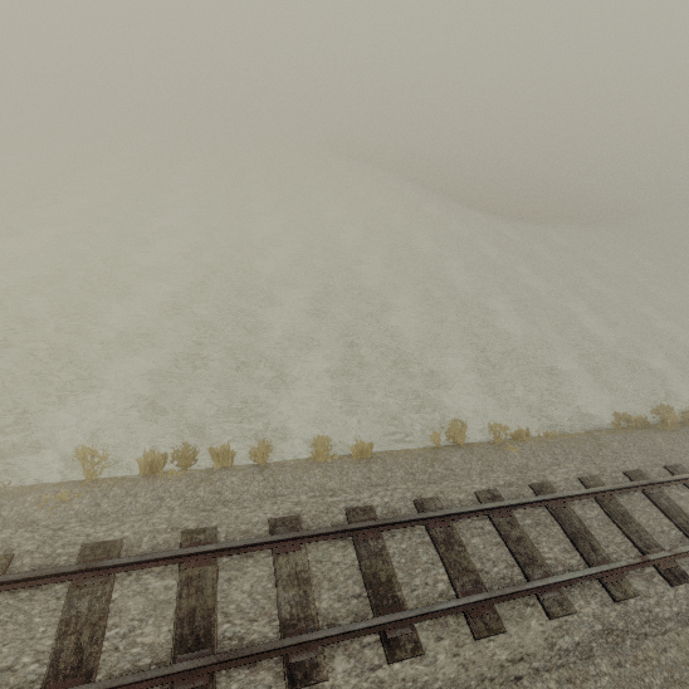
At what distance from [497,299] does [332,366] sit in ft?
36.8

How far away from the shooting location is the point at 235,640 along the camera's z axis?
5539 millimetres

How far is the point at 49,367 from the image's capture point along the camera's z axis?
1131 cm

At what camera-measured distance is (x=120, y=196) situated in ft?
82.8

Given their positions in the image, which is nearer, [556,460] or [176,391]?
[556,460]

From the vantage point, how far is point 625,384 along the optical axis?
1500 cm

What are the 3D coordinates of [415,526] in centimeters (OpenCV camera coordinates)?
(135, 343, 748)

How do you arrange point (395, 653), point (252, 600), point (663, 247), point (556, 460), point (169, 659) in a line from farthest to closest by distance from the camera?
1. point (663, 247)
2. point (556, 460)
3. point (252, 600)
4. point (395, 653)
5. point (169, 659)

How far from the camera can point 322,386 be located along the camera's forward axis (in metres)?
12.1

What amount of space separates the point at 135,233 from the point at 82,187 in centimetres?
829

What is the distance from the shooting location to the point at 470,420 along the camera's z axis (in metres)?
11.8

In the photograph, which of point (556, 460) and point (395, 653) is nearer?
point (395, 653)

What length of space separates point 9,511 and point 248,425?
474 centimetres

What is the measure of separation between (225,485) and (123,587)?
7.39 ft

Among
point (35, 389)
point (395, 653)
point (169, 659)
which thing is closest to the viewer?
point (169, 659)

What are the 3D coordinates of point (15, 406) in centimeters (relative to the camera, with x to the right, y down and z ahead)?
(-788, 150, 994)

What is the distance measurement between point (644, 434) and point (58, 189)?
1218 inches

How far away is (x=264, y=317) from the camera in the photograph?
15.2m

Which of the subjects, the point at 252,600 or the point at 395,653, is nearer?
the point at 395,653

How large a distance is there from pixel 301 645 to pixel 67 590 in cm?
341

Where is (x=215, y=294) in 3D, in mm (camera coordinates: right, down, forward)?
(-5076, -1961, 16206)
